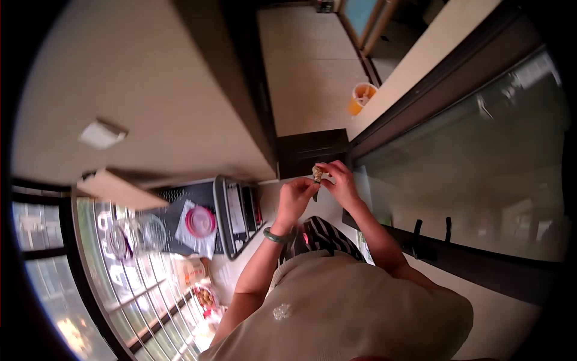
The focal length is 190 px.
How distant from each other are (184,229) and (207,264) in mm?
917

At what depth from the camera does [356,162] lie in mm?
1495

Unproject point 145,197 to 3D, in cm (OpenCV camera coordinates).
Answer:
(-70.1, 11.1, 65.6)

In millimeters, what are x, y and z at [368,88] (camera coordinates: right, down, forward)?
(601, -687, 1306)

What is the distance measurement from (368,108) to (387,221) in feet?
2.746

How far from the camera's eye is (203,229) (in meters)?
0.660

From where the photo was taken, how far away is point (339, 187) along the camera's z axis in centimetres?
44.5

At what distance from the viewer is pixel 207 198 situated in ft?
2.223

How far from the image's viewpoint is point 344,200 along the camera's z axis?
0.442 metres

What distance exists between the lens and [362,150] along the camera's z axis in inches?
47.22

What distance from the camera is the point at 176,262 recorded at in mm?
1023

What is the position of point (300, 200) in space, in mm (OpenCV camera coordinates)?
(14, 58, 393)

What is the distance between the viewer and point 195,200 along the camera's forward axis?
2.239 ft

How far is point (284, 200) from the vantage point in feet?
1.284
